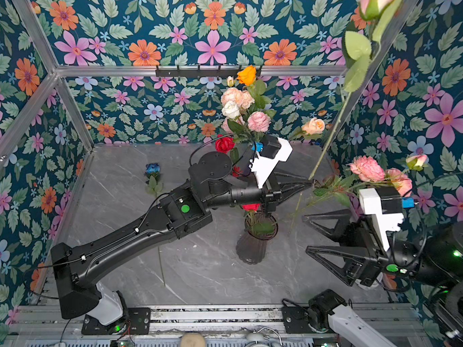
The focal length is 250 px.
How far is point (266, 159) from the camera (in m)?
0.42
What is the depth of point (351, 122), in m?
1.07
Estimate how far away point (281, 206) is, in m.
0.47
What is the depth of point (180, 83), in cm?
100.7
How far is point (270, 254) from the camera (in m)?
0.88
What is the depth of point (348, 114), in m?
1.08
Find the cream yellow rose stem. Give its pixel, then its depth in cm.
(312, 130), 68.6 cm
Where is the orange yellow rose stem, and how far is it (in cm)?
(247, 75), 82.3 cm
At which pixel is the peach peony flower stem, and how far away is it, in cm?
(244, 98), 84.9 cm
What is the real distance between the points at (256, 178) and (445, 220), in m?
0.63
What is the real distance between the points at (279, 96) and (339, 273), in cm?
83.6
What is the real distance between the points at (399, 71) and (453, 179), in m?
0.39
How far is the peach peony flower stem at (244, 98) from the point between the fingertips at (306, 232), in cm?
54.8
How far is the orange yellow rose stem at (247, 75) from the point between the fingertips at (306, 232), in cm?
57.8
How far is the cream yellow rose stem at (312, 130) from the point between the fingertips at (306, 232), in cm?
36.3
